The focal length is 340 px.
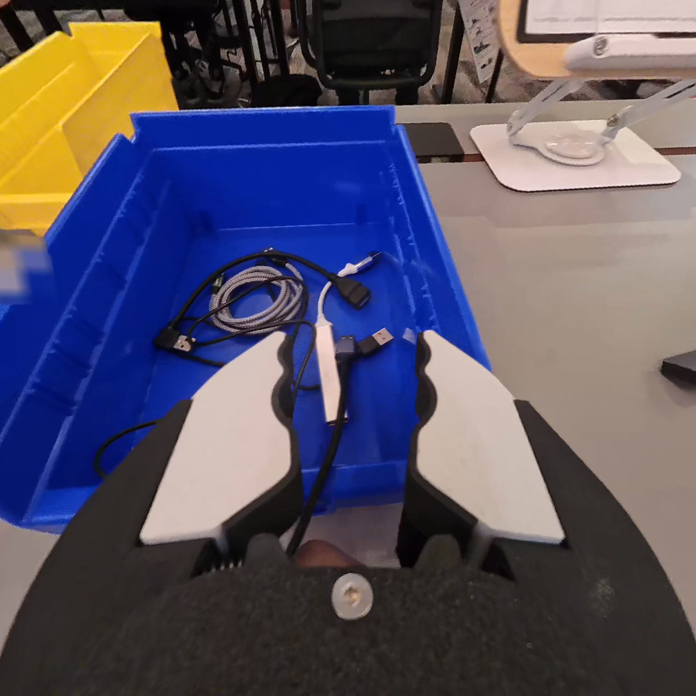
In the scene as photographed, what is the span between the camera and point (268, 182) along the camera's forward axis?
0.33 meters

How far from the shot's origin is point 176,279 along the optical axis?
1.009ft

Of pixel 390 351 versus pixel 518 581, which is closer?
pixel 518 581

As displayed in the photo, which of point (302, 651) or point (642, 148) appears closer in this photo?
point (302, 651)

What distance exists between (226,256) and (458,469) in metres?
0.32

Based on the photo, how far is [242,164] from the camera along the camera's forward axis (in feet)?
1.03

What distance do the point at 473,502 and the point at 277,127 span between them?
32.4cm

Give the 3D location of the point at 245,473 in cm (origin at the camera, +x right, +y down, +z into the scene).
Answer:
(-2.1, 2.6, 7.1)

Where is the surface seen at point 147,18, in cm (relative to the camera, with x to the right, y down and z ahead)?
(-107.9, -177.8, 195.2)

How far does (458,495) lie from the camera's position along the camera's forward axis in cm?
6.6

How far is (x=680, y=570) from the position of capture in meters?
0.18

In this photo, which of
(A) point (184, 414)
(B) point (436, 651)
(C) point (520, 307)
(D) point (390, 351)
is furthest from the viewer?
(C) point (520, 307)

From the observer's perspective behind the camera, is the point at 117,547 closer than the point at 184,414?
Yes

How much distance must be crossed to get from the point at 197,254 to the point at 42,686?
339mm

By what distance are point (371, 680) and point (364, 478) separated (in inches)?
4.89

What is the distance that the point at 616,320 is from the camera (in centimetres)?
28.1

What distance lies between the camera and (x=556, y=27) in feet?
0.93

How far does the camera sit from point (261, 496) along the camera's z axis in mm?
66

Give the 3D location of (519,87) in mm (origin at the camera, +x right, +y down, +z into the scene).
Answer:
(1229, -1849, 2469)

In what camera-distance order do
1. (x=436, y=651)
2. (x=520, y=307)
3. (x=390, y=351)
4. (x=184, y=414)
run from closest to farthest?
(x=436, y=651), (x=184, y=414), (x=390, y=351), (x=520, y=307)

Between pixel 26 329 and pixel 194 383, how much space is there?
0.10 meters

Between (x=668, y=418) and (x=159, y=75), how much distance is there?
24.67 inches

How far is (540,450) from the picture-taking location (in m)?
0.07
